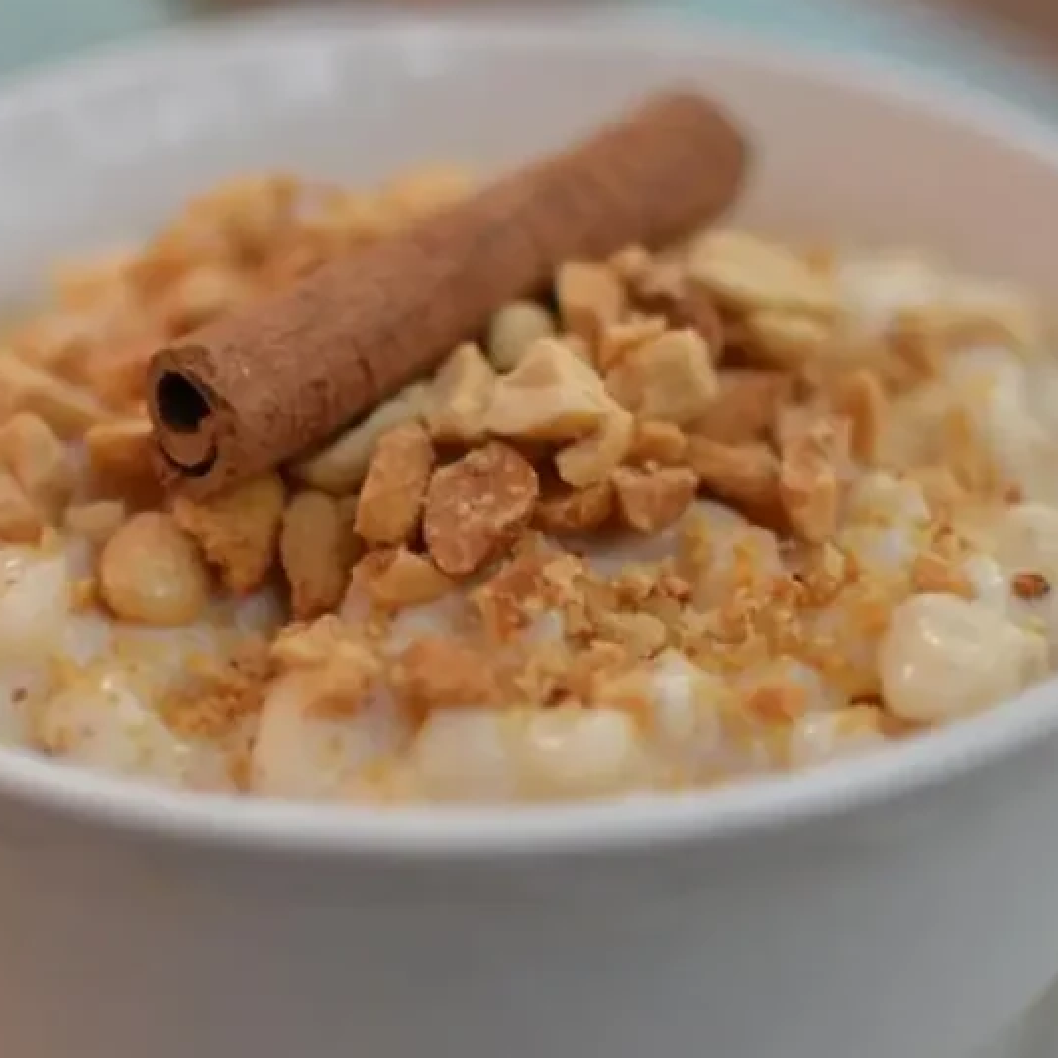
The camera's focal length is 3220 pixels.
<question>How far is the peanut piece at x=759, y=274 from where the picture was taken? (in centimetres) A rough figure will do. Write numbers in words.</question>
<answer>Twenty-five centimetres.</answer>
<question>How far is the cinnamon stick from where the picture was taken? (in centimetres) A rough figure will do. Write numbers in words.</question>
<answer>Twenty-five centimetres.</answer>
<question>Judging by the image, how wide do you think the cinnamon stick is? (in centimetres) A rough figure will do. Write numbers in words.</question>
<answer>One centimetre.</answer>
